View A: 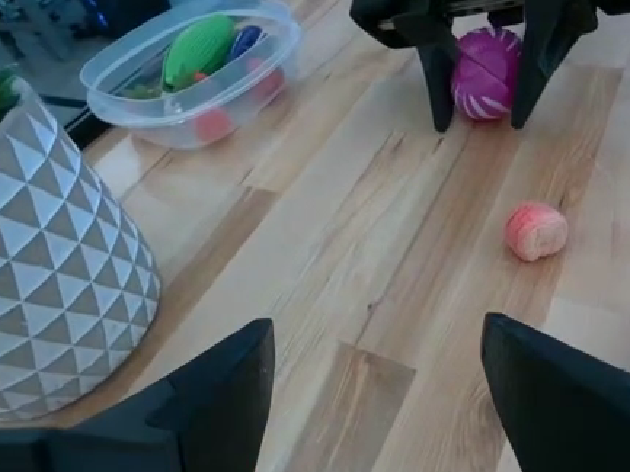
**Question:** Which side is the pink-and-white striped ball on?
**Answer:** Right.

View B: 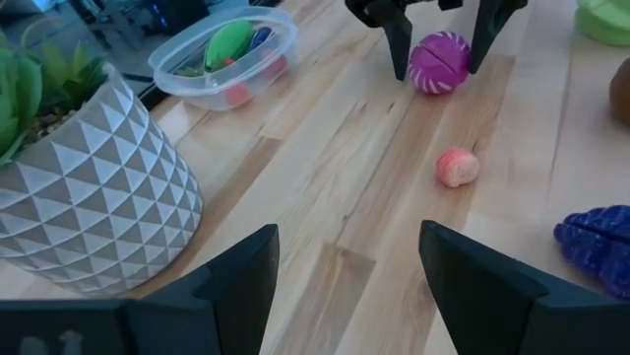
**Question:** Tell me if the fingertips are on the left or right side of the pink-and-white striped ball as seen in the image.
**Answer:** Left.

